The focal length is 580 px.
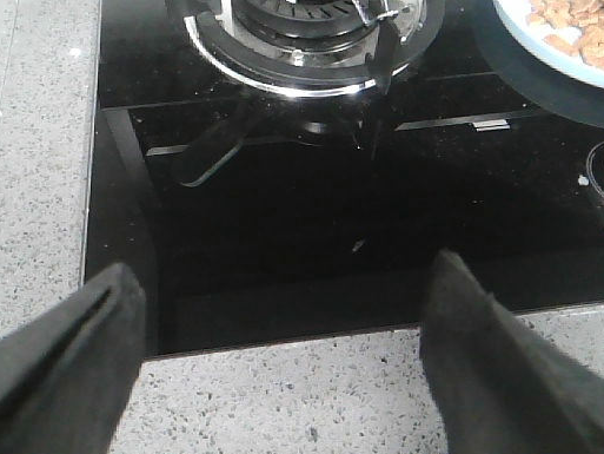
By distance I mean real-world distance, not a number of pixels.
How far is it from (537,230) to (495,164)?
4.7 cm

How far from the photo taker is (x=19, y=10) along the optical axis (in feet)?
1.334

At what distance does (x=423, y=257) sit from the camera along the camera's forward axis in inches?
12.38

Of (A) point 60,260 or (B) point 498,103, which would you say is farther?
(B) point 498,103

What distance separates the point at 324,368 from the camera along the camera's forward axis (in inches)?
11.31

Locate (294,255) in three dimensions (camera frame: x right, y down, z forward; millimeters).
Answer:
(-4, 15, 313)

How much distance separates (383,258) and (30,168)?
213 mm

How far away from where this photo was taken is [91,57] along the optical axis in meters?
0.386

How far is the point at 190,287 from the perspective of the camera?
11.95 inches

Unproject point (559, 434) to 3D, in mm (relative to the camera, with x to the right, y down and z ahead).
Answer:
(32, 25, 74)

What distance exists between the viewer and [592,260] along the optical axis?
31.6 cm

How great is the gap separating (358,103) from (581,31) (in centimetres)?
16.9

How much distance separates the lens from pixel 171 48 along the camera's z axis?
38.6 centimetres

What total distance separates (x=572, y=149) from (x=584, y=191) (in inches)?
1.19

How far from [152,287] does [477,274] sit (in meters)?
0.171

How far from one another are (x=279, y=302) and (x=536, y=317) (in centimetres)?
13.0

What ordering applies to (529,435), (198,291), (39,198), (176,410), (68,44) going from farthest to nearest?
(68,44) > (39,198) > (198,291) > (176,410) > (529,435)

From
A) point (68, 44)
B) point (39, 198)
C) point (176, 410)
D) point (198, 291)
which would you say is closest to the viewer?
point (176, 410)

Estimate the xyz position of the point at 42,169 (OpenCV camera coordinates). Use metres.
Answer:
(-0.153, -0.034, 0.341)

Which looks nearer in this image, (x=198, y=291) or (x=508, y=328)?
(x=508, y=328)

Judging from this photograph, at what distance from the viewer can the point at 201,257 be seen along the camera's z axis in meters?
0.312

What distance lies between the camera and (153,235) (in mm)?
318
